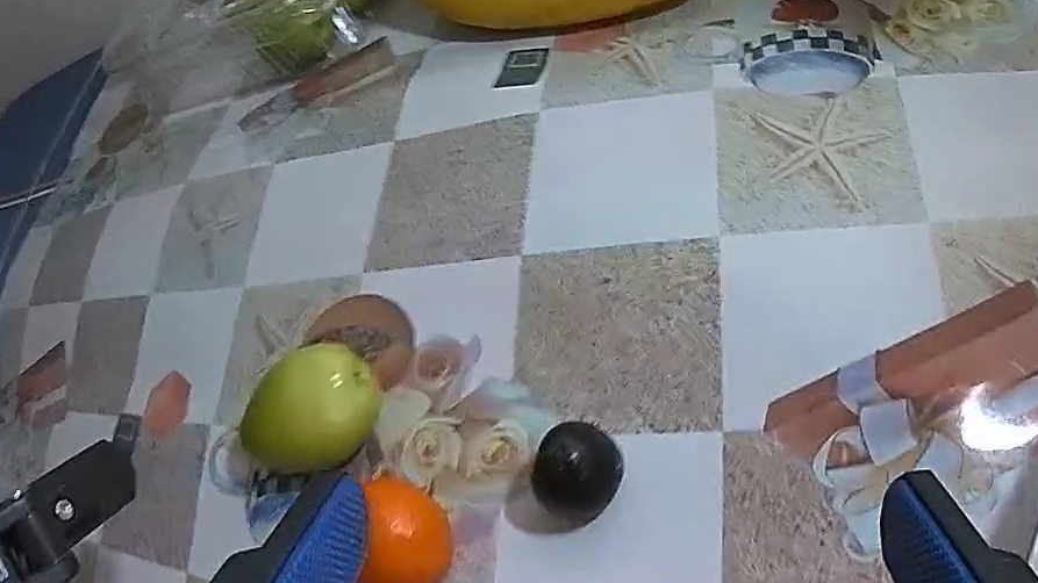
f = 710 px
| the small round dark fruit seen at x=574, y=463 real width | 2.4 centimeters |
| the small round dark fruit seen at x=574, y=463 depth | 18.4 centimeters |
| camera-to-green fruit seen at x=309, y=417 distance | 20.5 centimeters |
